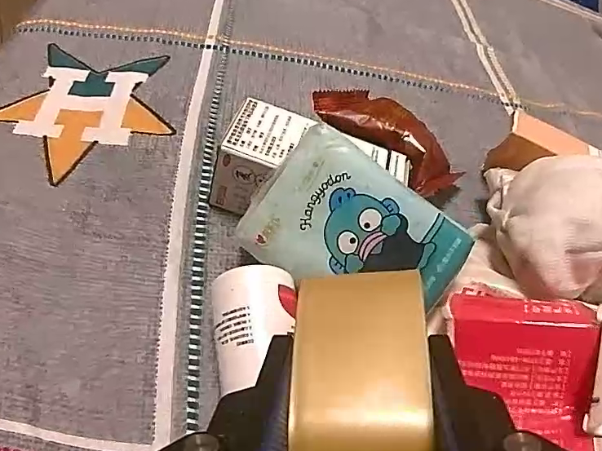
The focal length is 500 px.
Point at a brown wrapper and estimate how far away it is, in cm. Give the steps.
Pixel: (391, 135)
Endpoints: (330, 89), (456, 184)
Span in pixels = √((456 − 330)² + (184 − 89)²) = 158 px
Actual span ≈ 7.9 cm
Depth = focal length × actual span ÷ span in pixels = 500 × 7.9 ÷ 158 = 25.0 cm
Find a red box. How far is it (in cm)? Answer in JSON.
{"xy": [529, 355], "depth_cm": 16.0}
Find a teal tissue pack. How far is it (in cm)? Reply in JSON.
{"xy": [358, 233], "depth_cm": 17.5}
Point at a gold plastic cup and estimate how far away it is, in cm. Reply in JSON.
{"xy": [362, 396], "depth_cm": 10.2}
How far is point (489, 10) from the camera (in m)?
0.452
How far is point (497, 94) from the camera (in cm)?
35.1
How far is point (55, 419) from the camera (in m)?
0.136
